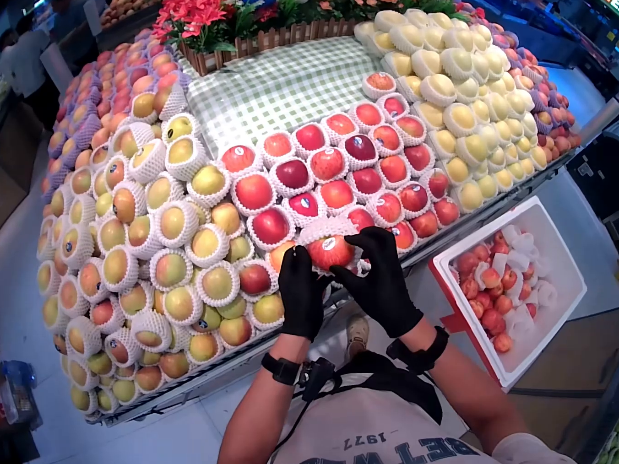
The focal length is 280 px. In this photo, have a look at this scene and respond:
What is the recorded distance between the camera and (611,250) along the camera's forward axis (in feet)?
4.955

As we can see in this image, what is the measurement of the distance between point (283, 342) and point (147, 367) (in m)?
0.397

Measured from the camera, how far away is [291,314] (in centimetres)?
40.6

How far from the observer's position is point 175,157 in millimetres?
493

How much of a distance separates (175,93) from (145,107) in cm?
9.0

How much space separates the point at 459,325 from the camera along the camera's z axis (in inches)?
27.85

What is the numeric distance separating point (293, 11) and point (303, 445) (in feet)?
3.203

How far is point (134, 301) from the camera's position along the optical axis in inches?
19.17

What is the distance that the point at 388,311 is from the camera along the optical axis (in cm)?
37.6

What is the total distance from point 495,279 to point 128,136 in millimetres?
1139

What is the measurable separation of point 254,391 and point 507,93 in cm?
107.1

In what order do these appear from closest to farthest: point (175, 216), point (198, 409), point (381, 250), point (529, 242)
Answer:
point (381, 250)
point (175, 216)
point (529, 242)
point (198, 409)

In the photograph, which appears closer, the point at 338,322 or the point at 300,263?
the point at 300,263

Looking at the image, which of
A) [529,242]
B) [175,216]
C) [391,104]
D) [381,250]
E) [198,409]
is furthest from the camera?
[198,409]

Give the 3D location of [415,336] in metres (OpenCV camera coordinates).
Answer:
(0.150, 0.151, 0.369)

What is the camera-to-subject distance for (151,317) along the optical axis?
0.484m

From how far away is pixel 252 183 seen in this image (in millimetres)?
571

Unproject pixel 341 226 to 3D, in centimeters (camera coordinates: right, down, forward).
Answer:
(4.6, -0.9, 41.0)

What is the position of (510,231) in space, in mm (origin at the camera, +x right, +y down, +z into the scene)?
(779, -18, 907)

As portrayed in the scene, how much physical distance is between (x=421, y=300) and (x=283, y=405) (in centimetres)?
64.1

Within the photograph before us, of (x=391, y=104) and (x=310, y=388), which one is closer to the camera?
(x=310, y=388)

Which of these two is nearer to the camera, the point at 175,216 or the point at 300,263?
the point at 300,263

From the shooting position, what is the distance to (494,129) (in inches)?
26.63
